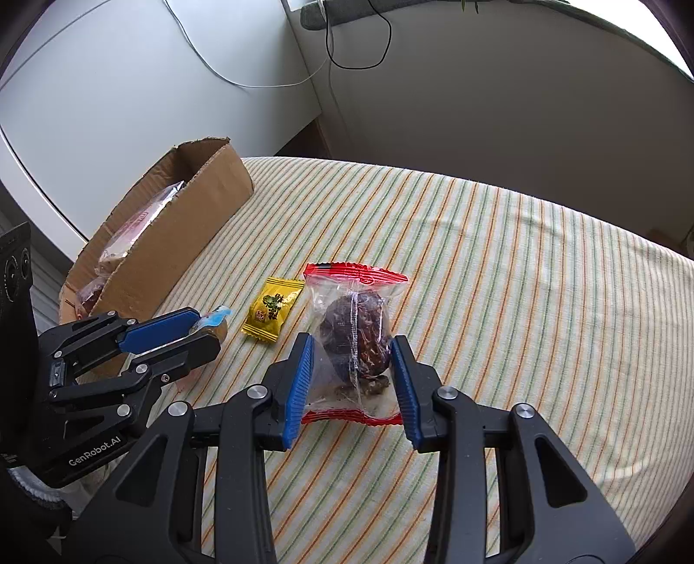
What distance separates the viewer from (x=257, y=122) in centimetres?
49.0

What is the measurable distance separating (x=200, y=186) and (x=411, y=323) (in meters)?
0.198

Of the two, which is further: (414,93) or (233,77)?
(414,93)

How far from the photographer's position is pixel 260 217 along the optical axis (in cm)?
22.9

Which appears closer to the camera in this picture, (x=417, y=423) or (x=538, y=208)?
(x=417, y=423)

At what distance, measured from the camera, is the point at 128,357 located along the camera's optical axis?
6.64 inches

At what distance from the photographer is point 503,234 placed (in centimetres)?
15.9

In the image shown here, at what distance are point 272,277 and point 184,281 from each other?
3.86 inches

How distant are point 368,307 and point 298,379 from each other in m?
0.042

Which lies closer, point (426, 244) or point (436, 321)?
point (436, 321)

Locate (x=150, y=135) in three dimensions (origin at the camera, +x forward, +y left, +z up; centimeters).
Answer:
(30.4, 32.5, 22.8)

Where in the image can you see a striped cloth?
(498, 277)

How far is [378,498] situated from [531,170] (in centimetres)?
63.9

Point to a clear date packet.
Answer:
(354,339)

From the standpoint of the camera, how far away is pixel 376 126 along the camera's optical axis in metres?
0.594

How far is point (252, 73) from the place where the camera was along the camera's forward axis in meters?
0.418

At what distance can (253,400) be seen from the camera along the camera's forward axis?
0.237ft

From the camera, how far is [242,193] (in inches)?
9.53

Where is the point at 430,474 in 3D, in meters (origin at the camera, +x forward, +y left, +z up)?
(0.098, -0.040, -0.098)
